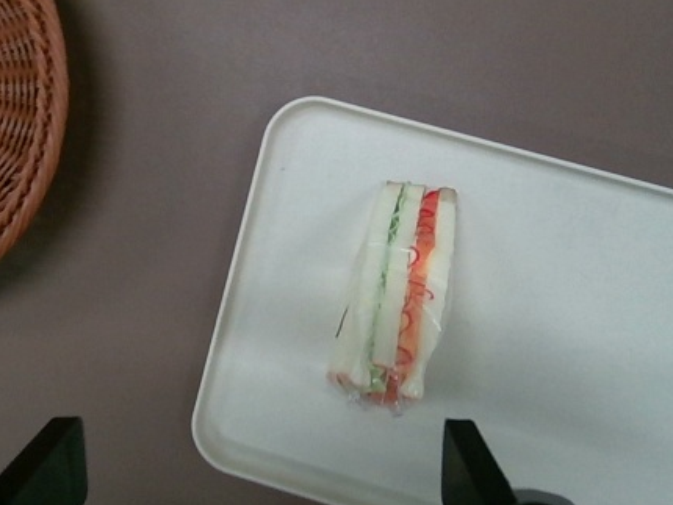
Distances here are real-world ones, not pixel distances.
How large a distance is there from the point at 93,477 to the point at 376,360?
25.5 centimetres

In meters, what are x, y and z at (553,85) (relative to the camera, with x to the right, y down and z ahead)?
(0.138, -0.107, 0.389)

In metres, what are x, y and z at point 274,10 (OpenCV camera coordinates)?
(-0.041, -0.161, 0.396)

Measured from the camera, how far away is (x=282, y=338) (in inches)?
16.53

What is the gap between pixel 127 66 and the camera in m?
0.406

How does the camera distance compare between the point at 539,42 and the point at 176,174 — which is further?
the point at 176,174

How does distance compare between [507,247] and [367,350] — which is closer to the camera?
[367,350]

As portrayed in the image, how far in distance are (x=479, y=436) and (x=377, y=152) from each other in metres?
0.287

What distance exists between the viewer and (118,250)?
423 mm

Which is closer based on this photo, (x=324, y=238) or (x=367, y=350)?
(x=367, y=350)

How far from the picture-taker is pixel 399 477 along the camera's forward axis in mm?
425

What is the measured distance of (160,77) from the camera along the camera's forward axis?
406 millimetres

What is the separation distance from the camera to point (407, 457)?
1.387 feet

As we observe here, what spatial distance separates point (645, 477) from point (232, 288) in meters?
0.302

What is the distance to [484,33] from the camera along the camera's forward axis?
15.27 inches

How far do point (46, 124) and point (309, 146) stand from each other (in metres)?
0.164

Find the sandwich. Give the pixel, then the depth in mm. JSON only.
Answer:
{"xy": [399, 294], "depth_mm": 341}

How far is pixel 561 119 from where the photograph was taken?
0.391 meters
